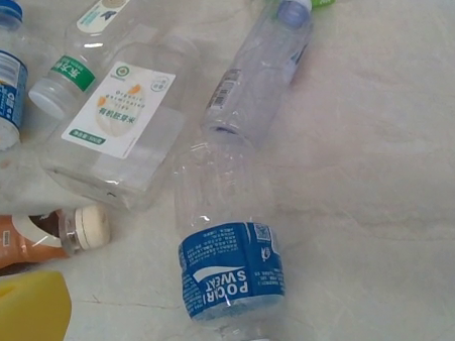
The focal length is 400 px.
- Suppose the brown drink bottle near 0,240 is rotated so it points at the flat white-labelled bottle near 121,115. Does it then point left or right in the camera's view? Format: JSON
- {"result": "right"}
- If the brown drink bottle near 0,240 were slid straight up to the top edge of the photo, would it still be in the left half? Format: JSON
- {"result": "yes"}
